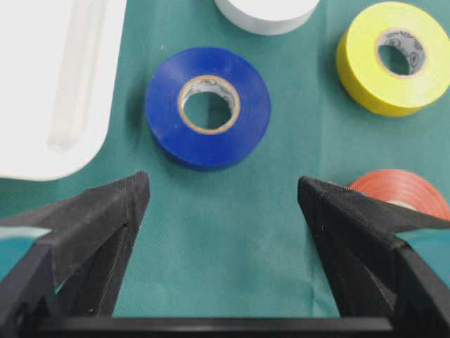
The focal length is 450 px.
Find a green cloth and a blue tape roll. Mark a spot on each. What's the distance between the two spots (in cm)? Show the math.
Green cloth: at (223, 248), depth ≈ 26.5 cm
Blue tape roll: at (194, 70), depth ≈ 26.9 cm
Offset across the image ≈ 10.7 cm
Depth offset = 26.9 - 26.5 = 0.4 cm
Total distance = sqrt(offset across the image^2 + depth offset^2) = sqrt(10.7^2 + 0.4^2) = 10.7 cm
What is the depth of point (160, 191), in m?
0.268
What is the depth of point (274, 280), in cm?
26.4
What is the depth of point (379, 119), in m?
0.297
